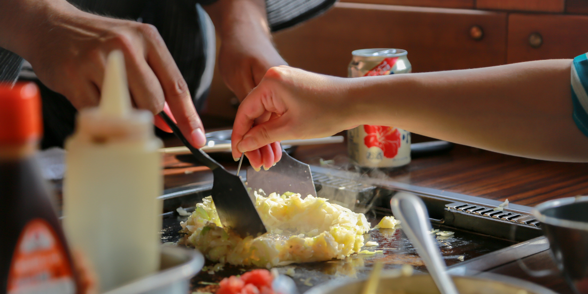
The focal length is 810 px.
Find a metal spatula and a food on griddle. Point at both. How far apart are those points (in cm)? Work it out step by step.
Metal spatula: at (226, 193), depth ≈ 63.7 cm
Food on griddle: at (284, 231), depth ≈ 69.6 cm
Difference in the image plane ≈ 5.7 cm
Depth difference = 69.6 - 63.7 = 5.9 cm
Distance = sqrt(difference in the image plane^2 + depth difference^2) = sqrt(5.7^2 + 5.9^2) = 8.2 cm
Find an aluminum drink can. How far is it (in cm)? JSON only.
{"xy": [378, 136], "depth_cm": 86.7}
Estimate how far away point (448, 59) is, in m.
1.083
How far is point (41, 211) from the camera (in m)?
0.402
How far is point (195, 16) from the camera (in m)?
1.037
